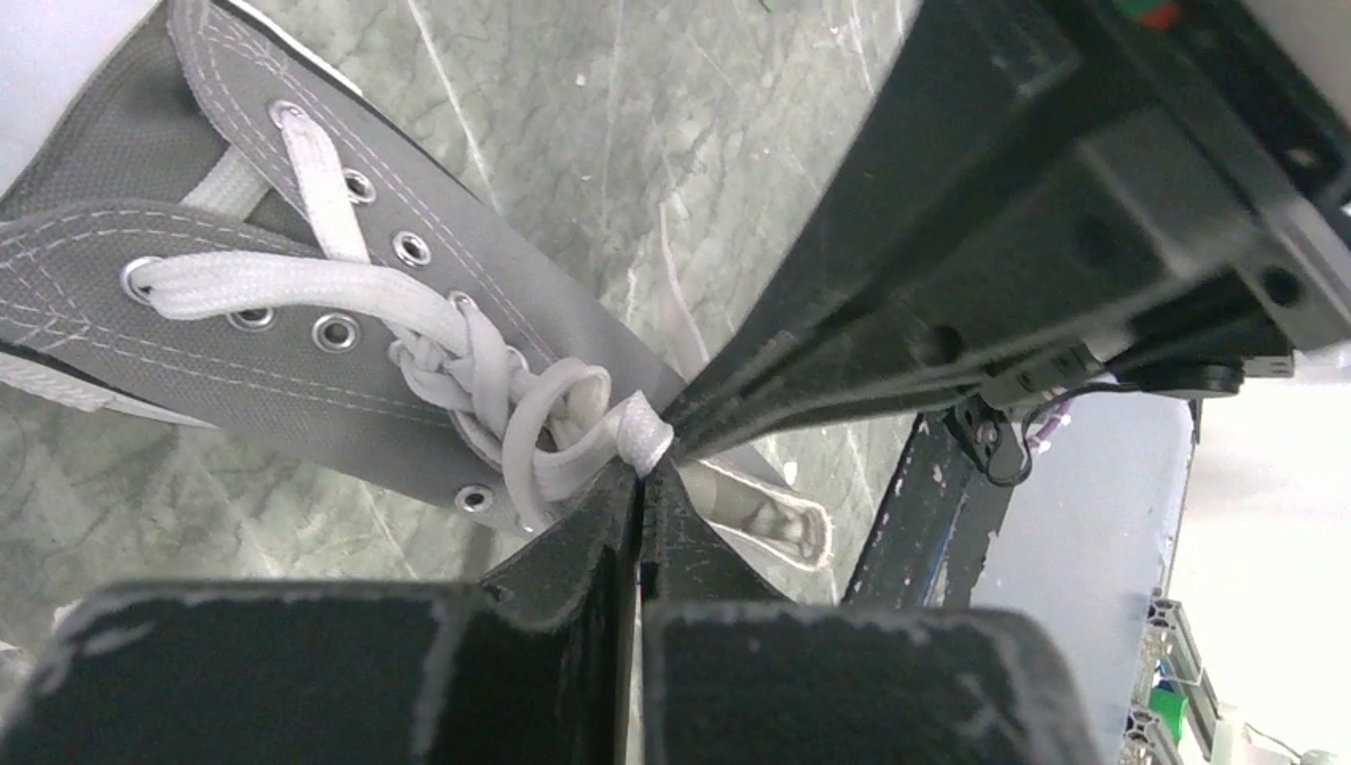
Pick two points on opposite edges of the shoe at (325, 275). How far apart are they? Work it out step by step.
Physical size ≈ 7.9 cm
Endpoints: (275, 448), (374, 108)
Size in the image = √((374 − 275)² + (448 − 108)²) = 354 px
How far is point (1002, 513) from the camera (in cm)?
45.0
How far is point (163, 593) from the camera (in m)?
0.034
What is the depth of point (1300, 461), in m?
1.023
